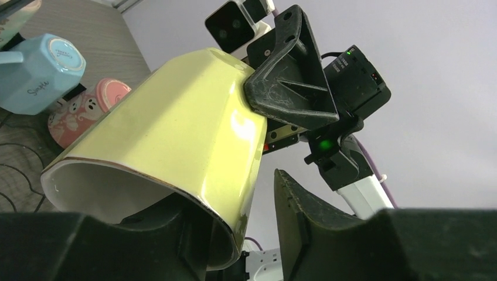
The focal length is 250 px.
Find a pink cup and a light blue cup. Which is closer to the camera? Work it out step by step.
Pink cup: pixel (81, 111), depth ≈ 36.8 cm
Light blue cup: pixel (44, 64), depth ≈ 31.6 cm
Comparison: 31.6 < 36.8
Closer to the camera: light blue cup
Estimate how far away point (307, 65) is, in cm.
19.1
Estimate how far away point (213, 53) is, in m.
0.13
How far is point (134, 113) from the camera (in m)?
0.09
